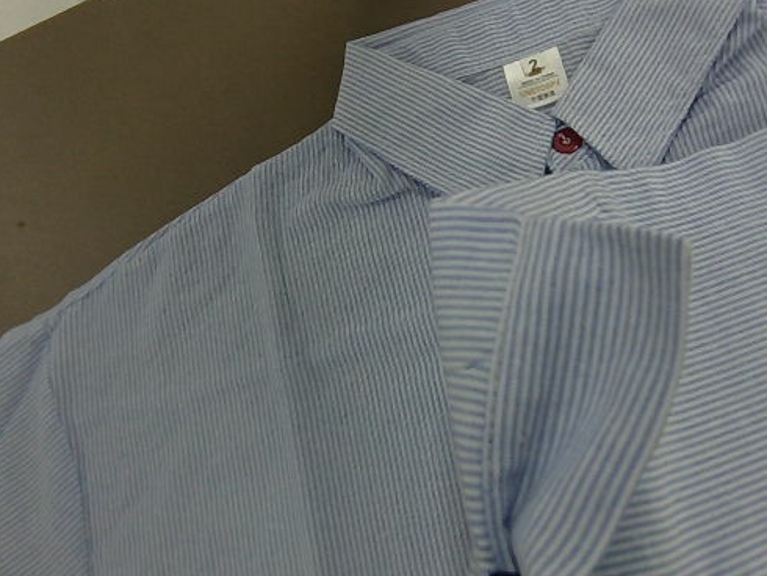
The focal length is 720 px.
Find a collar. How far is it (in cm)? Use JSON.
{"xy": [659, 0], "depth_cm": 30.8}
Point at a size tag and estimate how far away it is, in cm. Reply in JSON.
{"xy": [537, 79], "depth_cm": 32.1}
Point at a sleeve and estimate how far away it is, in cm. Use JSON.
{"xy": [25, 532], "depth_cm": 32.5}
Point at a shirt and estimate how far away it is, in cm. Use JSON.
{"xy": [705, 352], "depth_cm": 27.3}
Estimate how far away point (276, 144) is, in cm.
34.8
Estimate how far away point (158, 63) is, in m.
0.377
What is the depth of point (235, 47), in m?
0.368
